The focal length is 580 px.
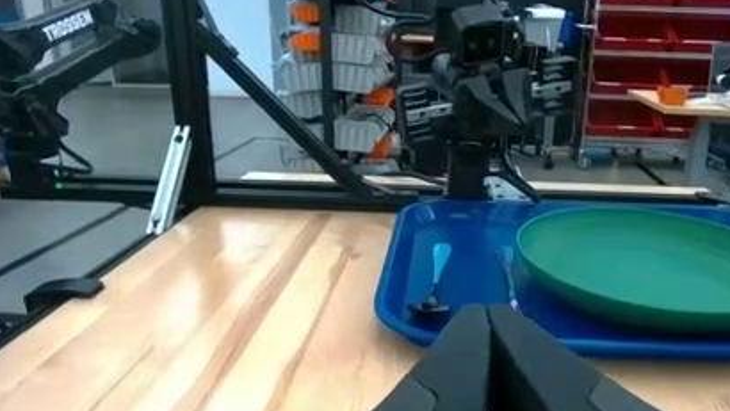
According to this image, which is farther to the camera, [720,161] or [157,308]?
[720,161]

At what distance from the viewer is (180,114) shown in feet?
2.415

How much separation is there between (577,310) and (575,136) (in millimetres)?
3754

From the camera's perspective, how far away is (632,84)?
3756 millimetres

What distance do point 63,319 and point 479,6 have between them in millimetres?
454

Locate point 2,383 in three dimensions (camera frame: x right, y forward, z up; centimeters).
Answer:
(-24.0, 40.3, -11.9)

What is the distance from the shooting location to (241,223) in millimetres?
702

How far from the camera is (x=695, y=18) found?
3579mm

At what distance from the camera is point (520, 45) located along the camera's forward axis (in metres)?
0.553

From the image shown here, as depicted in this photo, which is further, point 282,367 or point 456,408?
point 282,367

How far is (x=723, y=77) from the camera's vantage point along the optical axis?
2275 mm

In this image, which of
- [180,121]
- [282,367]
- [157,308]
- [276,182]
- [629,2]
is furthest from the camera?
[629,2]

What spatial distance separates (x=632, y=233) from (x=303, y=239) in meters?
0.357

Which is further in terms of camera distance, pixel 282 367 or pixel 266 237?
pixel 266 237

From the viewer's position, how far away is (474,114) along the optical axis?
53.1 centimetres

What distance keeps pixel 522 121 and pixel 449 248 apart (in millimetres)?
170

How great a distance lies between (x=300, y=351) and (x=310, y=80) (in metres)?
2.312

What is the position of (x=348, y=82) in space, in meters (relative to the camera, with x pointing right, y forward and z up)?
(-0.069, 2.647, 0.552)

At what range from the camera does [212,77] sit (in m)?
0.736

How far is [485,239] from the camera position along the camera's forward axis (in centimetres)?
63.2

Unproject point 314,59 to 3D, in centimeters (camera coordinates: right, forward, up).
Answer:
(-21.5, 259.8, 63.9)

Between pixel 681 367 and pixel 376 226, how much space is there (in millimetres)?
372

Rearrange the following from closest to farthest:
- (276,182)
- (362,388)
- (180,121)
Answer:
(362,388)
(180,121)
(276,182)
